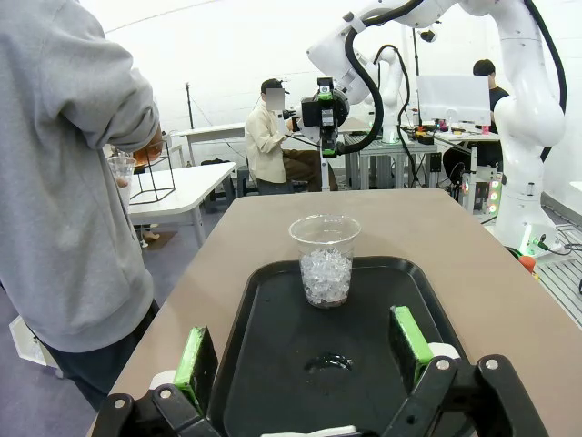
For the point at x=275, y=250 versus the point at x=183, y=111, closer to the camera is the point at x=275, y=250.
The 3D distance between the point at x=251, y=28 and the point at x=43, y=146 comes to 370.7 centimeters.
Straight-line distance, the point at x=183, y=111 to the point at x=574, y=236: 395.1 centimeters.
